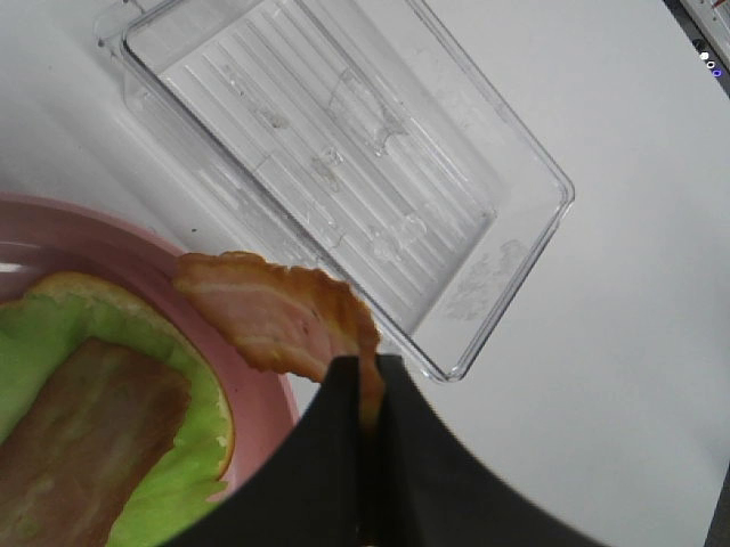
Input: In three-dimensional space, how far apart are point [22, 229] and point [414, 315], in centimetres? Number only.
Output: 17.9
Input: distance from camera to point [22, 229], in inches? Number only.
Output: 7.9
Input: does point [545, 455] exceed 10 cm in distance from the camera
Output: Yep.
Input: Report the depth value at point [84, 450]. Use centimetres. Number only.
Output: 18.0
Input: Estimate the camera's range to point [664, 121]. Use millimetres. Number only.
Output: 439
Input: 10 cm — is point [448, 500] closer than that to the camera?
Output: Yep.
